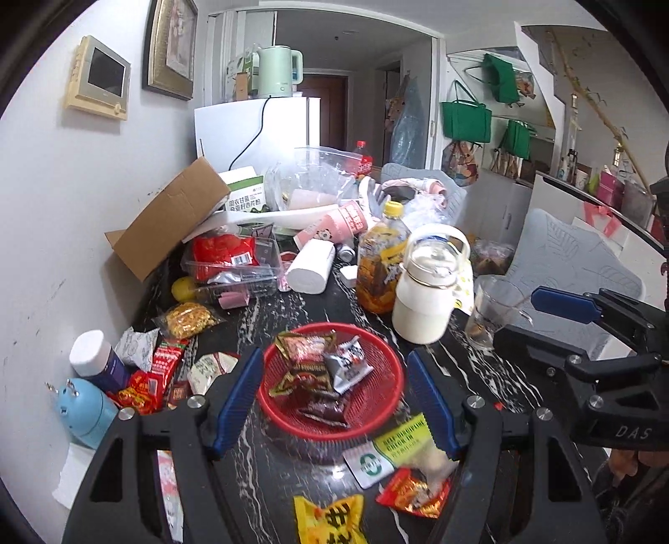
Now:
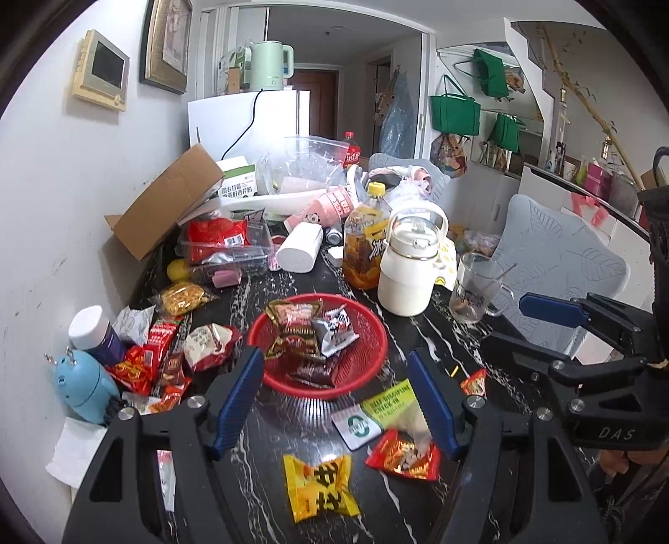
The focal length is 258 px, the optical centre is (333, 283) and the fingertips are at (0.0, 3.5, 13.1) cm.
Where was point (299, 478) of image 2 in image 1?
[310, 519]
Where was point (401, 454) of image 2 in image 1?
[413, 494]
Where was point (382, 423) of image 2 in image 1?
[395, 461]
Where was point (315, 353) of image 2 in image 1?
[327, 389]
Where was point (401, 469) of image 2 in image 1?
[412, 507]
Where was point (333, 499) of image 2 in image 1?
[343, 539]
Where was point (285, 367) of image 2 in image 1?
[296, 402]
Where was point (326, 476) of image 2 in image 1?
[337, 517]
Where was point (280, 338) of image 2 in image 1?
[291, 374]
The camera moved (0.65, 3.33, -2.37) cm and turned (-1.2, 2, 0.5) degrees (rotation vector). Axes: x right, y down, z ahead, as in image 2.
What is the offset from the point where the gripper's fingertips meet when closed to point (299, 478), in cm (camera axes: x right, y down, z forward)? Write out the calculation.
Match in image 1: (310, 519)
Lens distortion: too large to triangulate
Estimated depth ≈ 19.7 cm
Right of the camera ≈ -3.3 cm
Down from the camera ≈ 19.0 cm
Offset = (right, down, depth) − fingertips = (-3.3, 19.0, 19.7) − (0.0, 3.5, 13.1) = (-3.3, 15.5, 6.6) cm
Is that point where the fingertips would close? no
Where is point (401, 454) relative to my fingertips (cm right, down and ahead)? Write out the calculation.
Match in image 1: (413, 494)
Lens distortion: too large to triangulate
Estimated depth ≈ 22.5 cm
Right of the camera ≈ 7.3 cm
Down from the camera ≈ 18.3 cm
Offset = (right, down, depth) − fingertips = (7.3, 18.3, 22.5) − (0.0, 3.5, 13.1) = (7.3, 14.8, 9.4) cm
Is that point where the fingertips would close? no
